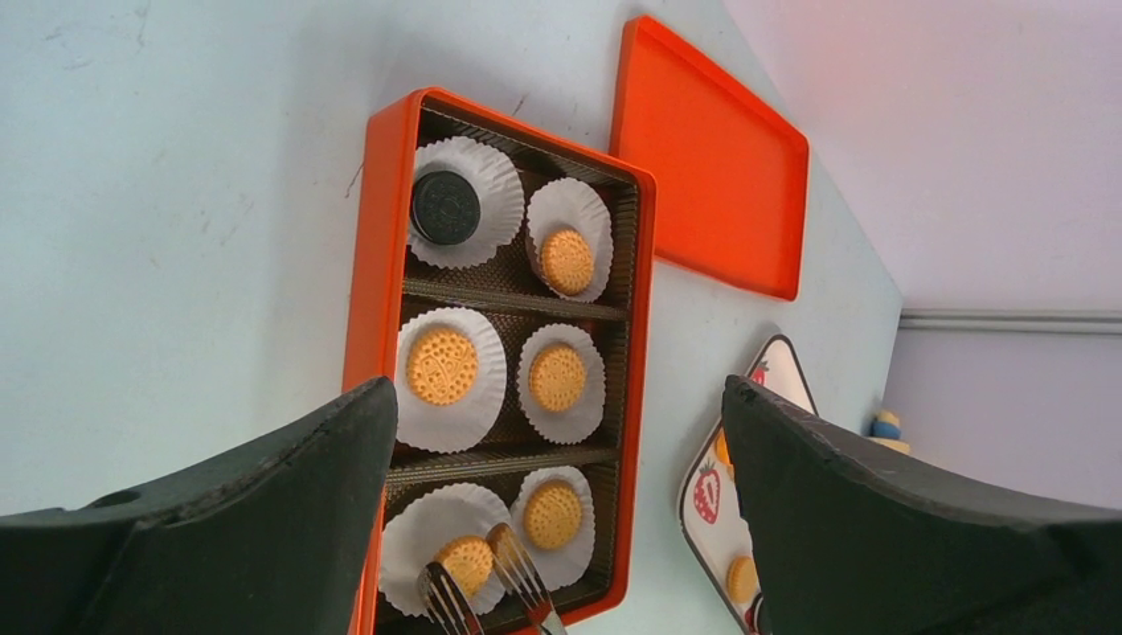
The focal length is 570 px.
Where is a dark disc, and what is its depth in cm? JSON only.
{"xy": [446, 201], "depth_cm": 35.5}
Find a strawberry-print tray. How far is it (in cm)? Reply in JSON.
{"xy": [715, 528], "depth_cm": 58.5}
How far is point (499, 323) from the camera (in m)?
0.394
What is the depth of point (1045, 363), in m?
0.827
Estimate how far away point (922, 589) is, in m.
0.066
